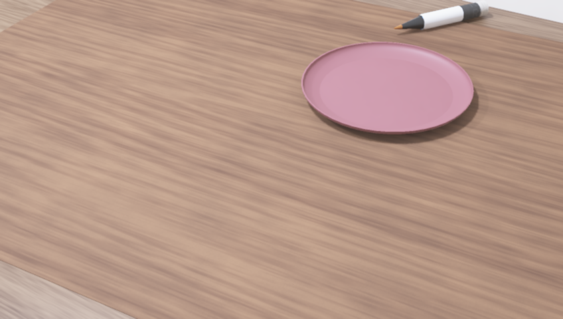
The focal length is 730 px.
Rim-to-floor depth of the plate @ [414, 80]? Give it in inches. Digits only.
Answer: 0.3
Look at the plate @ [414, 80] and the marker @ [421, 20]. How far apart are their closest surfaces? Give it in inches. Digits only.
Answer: 1.4
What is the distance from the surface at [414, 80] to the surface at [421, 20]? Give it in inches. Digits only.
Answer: 3.8
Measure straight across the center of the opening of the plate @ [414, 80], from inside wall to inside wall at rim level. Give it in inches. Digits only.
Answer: 5.5
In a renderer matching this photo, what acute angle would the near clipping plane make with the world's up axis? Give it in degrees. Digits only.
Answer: 37
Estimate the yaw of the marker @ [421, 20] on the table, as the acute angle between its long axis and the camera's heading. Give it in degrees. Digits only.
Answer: 67
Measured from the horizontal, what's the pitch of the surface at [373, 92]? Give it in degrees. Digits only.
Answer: 0
